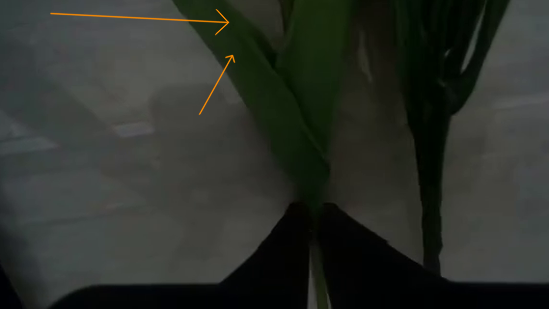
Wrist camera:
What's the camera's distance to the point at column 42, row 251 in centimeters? 12.2cm.
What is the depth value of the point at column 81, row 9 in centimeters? 8.9cm.
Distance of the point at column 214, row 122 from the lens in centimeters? 9.8cm.
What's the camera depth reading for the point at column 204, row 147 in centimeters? 10.1cm.
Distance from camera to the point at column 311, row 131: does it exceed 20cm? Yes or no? No.
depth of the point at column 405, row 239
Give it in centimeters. 10.7cm.
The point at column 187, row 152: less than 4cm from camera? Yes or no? No.
